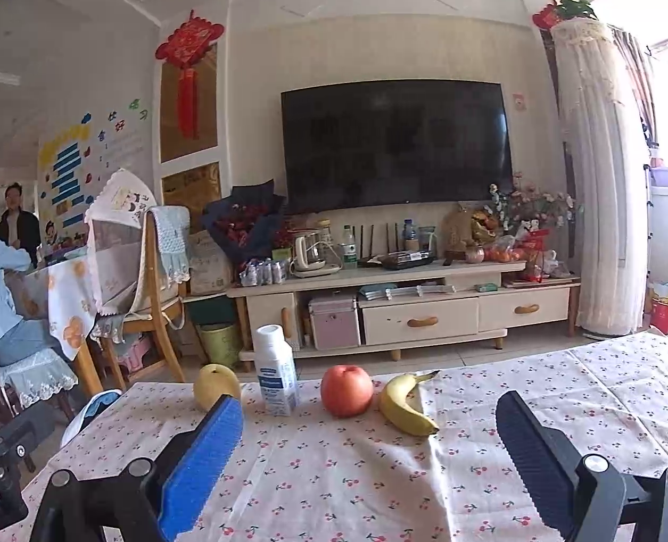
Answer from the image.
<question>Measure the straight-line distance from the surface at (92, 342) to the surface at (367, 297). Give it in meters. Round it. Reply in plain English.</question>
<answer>From the surface at (92, 342) to the surface at (367, 297) it is 1.45 m.</answer>
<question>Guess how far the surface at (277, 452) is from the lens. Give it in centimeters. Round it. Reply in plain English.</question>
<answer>The z-distance from the camera to the surface at (277, 452) is 38 cm.</answer>
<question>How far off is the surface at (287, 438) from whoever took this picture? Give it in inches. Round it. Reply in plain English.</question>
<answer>Looking through the camera, the surface at (287, 438) is about 16 in away.</answer>
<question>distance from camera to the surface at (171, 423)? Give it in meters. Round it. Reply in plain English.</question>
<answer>From the viewpoint of this photo, the surface at (171, 423) is 0.46 m away.</answer>
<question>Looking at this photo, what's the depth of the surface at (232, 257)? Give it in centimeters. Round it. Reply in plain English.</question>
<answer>The surface at (232, 257) appears at a camera distance of 162 cm.</answer>
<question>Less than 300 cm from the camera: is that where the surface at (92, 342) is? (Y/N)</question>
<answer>Y.</answer>
